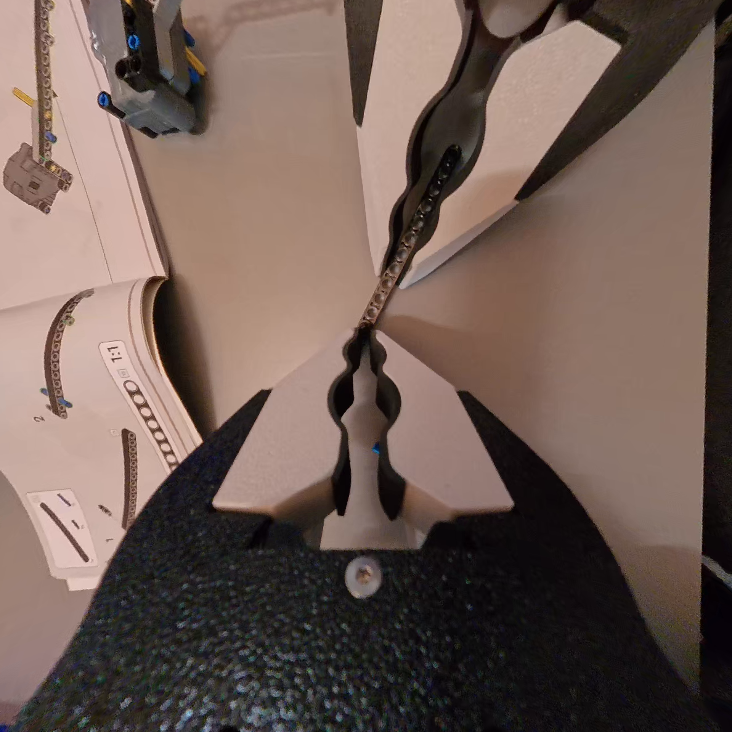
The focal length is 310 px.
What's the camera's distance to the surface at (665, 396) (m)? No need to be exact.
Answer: 0.16 meters
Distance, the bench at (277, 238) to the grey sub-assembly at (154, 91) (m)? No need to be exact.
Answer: 0.08 meters
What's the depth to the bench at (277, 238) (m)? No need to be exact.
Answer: 0.17 meters
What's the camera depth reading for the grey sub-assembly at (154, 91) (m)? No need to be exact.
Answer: 0.13 meters
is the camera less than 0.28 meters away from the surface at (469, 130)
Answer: yes
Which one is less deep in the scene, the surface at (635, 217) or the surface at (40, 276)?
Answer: the surface at (635, 217)
